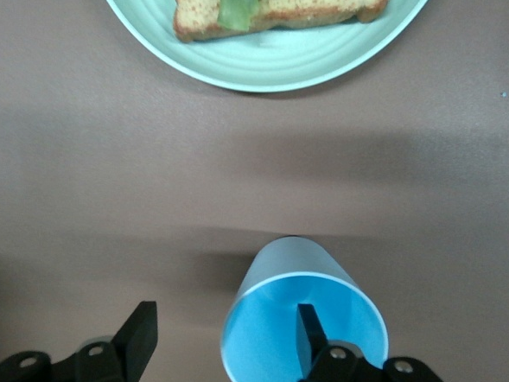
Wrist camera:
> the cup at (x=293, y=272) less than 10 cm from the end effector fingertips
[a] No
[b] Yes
b
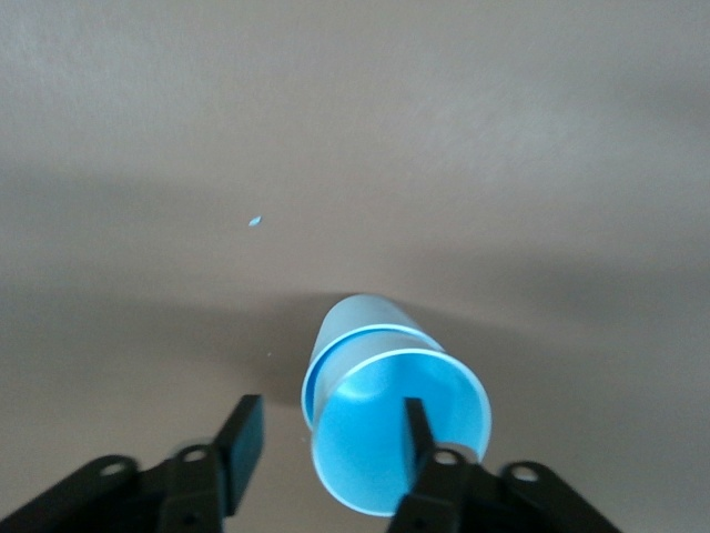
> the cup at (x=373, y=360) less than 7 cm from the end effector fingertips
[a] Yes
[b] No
a
